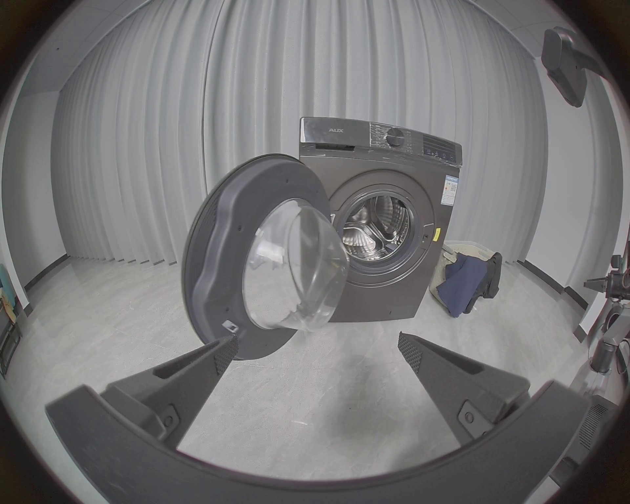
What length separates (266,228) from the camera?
26.4 cm

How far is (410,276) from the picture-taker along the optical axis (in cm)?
66.7

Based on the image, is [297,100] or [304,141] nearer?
[304,141]

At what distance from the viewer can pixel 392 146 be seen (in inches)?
17.72

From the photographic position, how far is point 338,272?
16.18 inches

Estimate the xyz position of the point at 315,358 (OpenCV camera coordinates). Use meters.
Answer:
(0.002, 0.433, 0.622)

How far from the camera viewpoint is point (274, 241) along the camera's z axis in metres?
0.267

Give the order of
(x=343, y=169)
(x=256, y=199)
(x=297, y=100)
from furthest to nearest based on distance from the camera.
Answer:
(x=297, y=100) → (x=343, y=169) → (x=256, y=199)

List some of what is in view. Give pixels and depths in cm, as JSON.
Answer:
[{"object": "door", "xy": [256, 256], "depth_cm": 25.6}, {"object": "basket", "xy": [470, 249], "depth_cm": 93.4}]

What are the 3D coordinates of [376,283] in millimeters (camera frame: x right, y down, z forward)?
(255, 129, 680)

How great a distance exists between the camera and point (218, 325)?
0.719 ft

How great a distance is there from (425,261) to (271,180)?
668mm

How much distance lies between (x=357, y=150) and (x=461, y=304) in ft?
3.021

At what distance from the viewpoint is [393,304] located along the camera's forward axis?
0.733 m

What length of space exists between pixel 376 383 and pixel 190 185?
147.7 cm

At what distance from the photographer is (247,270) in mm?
252

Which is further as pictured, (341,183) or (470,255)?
(470,255)

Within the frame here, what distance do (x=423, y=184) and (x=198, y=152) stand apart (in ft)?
4.008
